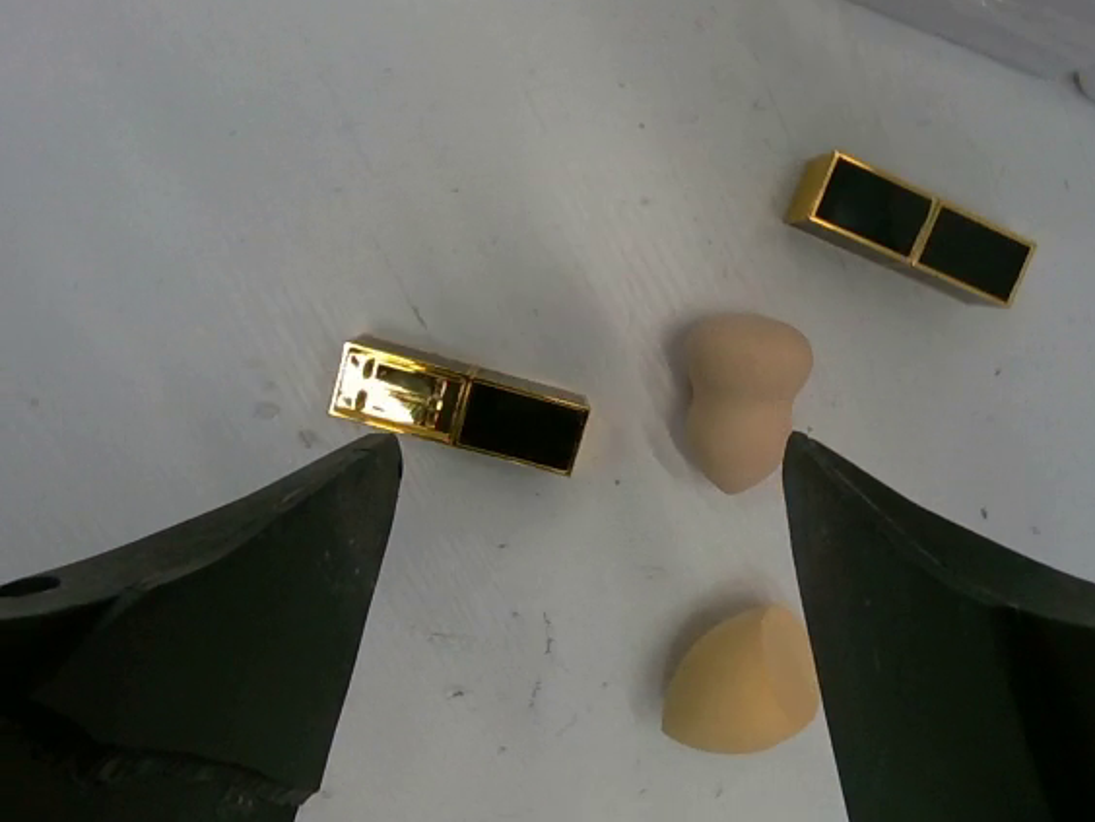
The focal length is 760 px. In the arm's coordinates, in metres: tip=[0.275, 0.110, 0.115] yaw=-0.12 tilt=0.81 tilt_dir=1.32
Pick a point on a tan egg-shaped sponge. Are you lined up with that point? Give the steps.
Tan egg-shaped sponge: pixel (744, 690)
Where the gripper would land, going straight down: (562, 397)
Error right in the image: about 0.056 m
Error up in the image: about -0.092 m
Image right, in the arm's axes = (cos(yaw), sin(yaw)) = (cos(-0.12), sin(-0.12)) = (0.993, -0.120)
Image up, in the arm's axes = (-sin(yaw), cos(yaw)) = (0.120, 0.993)
Move = error right * image right + error up * image up = 0.056 * (0.993, -0.120) + (-0.092) * (0.120, 0.993) = (0.045, -0.098) m
Goal = tip + move = (0.275, 0.110) + (0.045, -0.098) = (0.320, 0.012) m
Length of the move = sqrt(0.045^2 + (-0.098)^2) = 0.108 m
Lined up (within 0.02 m)? 0.108 >= 0.02, so no
